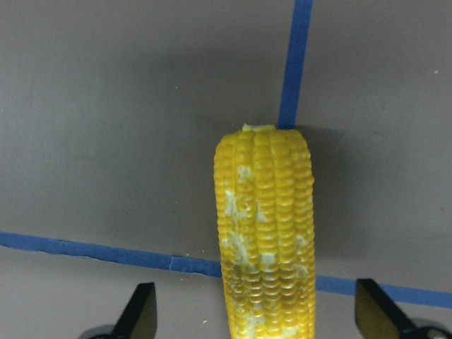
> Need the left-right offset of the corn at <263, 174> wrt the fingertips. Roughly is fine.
Right 3 mm
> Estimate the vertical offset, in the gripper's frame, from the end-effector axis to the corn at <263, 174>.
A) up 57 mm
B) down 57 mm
A
